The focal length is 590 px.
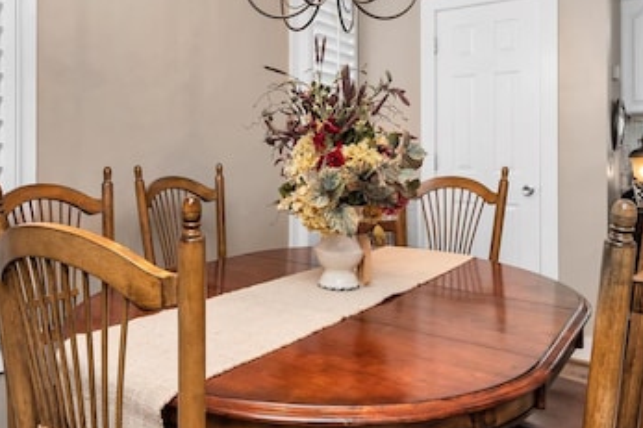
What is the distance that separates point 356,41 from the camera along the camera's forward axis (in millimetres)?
4145

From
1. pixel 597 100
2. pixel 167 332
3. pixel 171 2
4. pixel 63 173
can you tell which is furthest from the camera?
pixel 597 100

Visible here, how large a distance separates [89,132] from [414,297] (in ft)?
4.67

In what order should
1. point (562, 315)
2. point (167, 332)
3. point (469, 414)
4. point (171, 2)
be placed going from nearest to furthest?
point (469, 414) < point (167, 332) < point (562, 315) < point (171, 2)

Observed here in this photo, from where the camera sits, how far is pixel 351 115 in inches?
63.4

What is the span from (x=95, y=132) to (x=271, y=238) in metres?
1.40

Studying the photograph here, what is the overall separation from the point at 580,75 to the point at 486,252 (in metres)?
1.20

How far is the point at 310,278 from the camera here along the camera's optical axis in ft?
6.22

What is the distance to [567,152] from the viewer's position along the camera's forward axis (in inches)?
139

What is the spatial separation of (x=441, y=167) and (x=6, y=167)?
9.05ft

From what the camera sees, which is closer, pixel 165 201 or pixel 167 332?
pixel 167 332

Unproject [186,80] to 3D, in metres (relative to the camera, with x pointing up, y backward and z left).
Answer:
(0.65, -2.75, 0.66)

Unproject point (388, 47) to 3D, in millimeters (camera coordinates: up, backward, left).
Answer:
(1182, -4099, -463)

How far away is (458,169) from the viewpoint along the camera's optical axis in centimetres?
392

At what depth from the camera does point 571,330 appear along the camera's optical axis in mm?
1493

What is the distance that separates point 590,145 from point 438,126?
0.91 meters

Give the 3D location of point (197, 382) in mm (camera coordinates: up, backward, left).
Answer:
(-236, -851, 179)

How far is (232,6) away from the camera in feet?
9.89

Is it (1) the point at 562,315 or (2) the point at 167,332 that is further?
(1) the point at 562,315

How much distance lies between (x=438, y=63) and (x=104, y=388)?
136 inches

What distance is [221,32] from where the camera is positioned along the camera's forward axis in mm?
2955

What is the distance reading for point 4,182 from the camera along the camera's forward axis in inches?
76.6

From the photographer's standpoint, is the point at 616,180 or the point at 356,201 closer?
the point at 356,201
